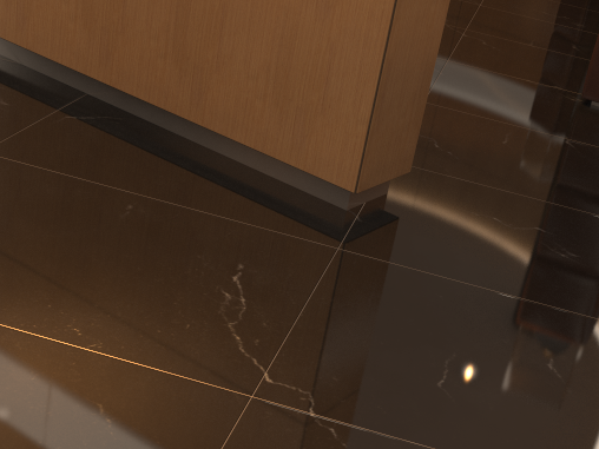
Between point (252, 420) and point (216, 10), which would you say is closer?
point (252, 420)

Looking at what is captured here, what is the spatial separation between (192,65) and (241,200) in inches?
25.4

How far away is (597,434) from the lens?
9.34 ft

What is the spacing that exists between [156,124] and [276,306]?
1.50 metres

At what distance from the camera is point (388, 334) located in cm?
316

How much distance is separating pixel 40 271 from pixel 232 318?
23.0 inches

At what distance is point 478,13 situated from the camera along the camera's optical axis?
25.6 ft

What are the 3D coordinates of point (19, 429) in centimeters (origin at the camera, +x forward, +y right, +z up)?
(249, -64, -47)

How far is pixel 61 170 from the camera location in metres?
3.85

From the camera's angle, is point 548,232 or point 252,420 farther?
point 548,232

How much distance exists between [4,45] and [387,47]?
81.3 inches

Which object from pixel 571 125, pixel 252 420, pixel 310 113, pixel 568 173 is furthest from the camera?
pixel 571 125

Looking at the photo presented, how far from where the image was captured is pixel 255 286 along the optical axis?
10.8 feet

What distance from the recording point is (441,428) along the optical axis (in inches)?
109

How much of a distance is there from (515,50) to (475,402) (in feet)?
14.7

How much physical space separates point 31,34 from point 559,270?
98.4 inches

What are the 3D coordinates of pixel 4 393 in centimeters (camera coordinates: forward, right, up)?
(260, -71, -40)

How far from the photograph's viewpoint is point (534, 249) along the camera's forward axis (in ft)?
12.9

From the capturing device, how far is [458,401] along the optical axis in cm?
289

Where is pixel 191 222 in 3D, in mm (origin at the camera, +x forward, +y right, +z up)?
(3639, -367, 9)

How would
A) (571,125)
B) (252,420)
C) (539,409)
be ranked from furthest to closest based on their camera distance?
(571,125) → (539,409) → (252,420)

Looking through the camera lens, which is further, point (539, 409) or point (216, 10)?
point (216, 10)

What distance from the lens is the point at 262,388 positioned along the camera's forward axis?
9.16ft
